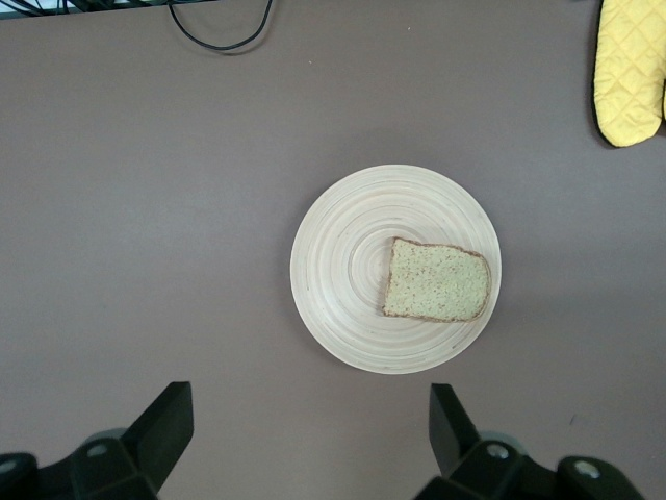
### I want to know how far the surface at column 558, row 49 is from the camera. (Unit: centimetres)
59.7

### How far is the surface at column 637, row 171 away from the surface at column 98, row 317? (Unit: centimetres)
85.5

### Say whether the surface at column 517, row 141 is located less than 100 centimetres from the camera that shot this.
yes

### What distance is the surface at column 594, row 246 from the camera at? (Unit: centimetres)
61.1

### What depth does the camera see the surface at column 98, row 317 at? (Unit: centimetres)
62.2

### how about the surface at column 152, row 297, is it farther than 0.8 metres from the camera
no

